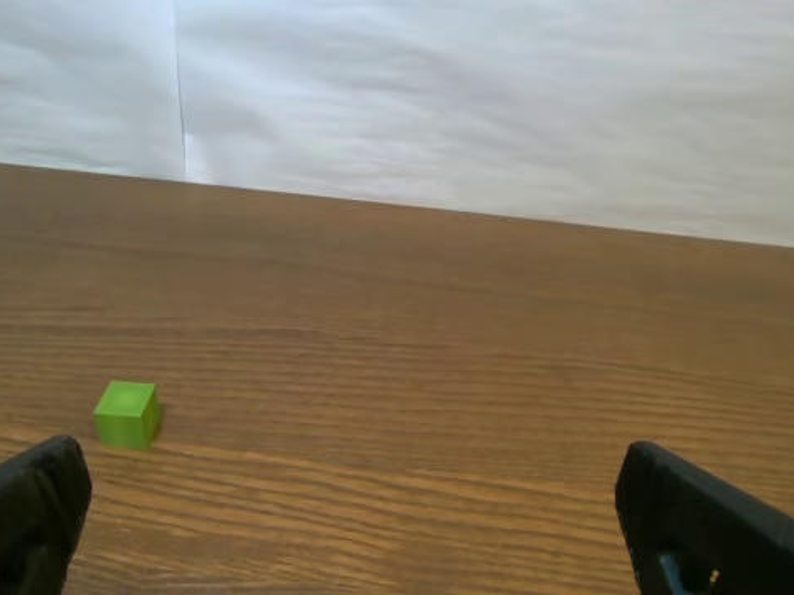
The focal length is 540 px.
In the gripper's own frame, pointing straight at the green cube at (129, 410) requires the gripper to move down.
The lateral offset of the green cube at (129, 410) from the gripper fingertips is 0.126 meters left.
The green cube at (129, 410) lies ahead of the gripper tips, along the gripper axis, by 0.161 meters.
